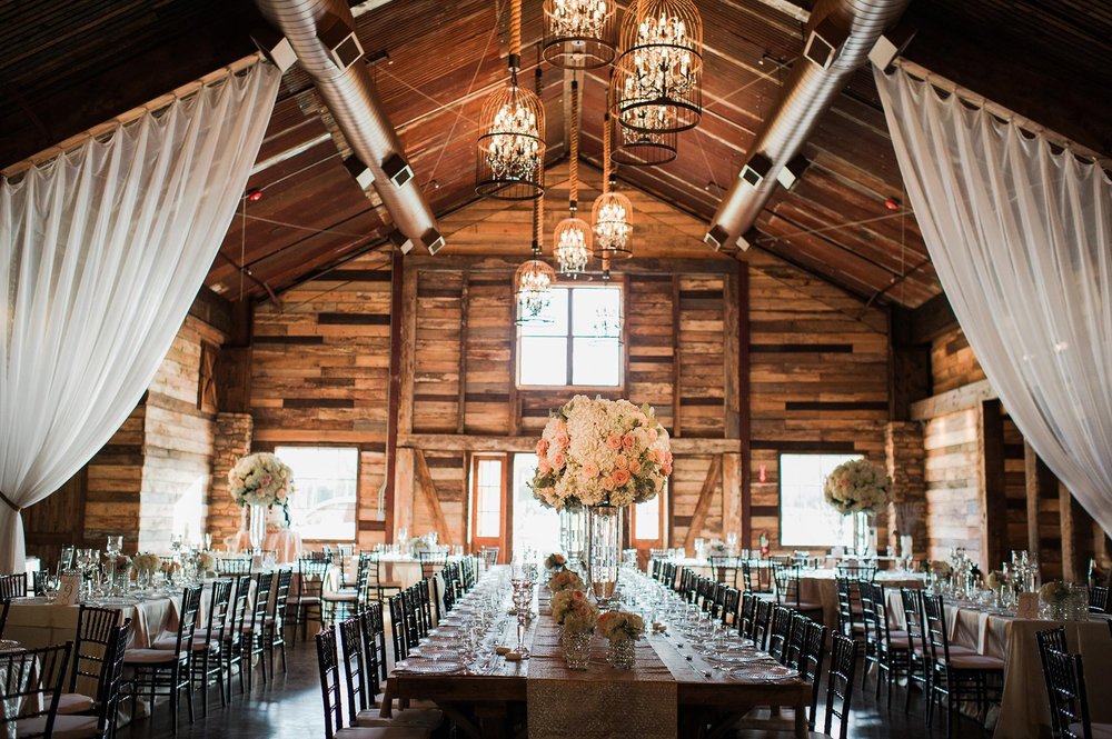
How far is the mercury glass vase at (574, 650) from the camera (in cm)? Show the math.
Edges: (576, 632), (576, 670)
Physical span ≈ 15.6 cm
Span in the image = 670 - 632 = 38 px
Focal length ≈ 1030 px
Depth = focal length × physical span / span in the image = 1030 × 15.6 / 38 = 422.8 cm
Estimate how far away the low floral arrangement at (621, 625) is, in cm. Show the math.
Edges: (596, 625), (645, 625)
Physical span ≈ 19.9 cm
Span in the image = 645 - 596 = 49 px
Depth = focal length × physical span / span in the image = 1030 × 19.9 / 49 = 418.3 cm
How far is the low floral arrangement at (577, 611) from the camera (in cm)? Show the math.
Edges: (551, 611), (597, 611)
Physical span ≈ 18.7 cm
Span in the image = 597 - 551 = 46 px
Depth = focal length × physical span / span in the image = 1030 × 18.7 / 46 = 418.7 cm
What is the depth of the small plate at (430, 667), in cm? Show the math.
Edges: (396, 667), (463, 668)
Physical span ≈ 28.2 cm
Span in the image = √((463 - 396)² + (668 - 667)²) = 67 px
Depth = focal length × physical span / span in the image = 1030 × 28.2 / 67 = 433.5 cm
